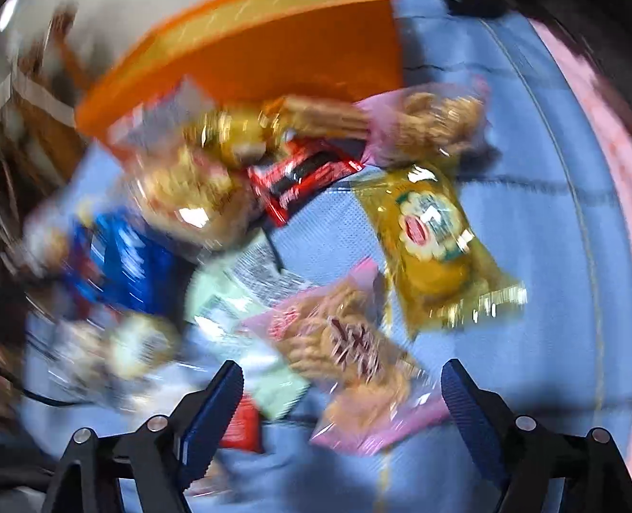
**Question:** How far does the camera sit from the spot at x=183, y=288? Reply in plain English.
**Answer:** The spot at x=183, y=288 is at a depth of 0.187 m.

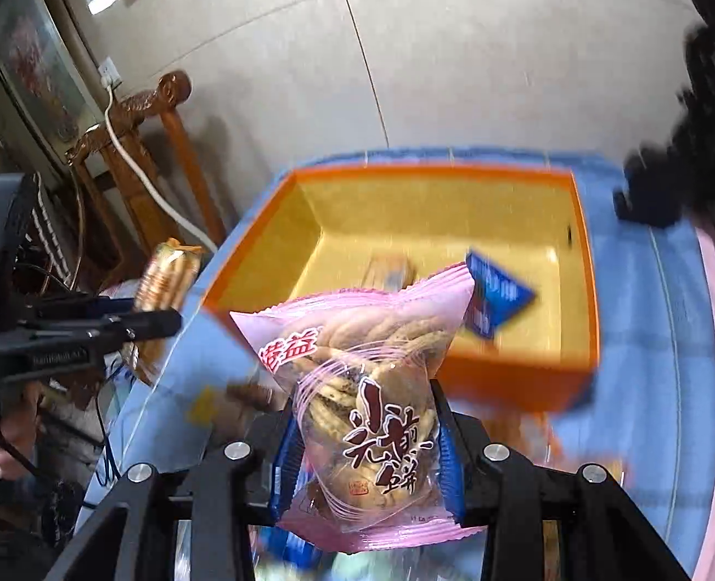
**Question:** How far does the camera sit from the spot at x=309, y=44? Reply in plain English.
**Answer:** The spot at x=309, y=44 is at a depth of 0.414 m.

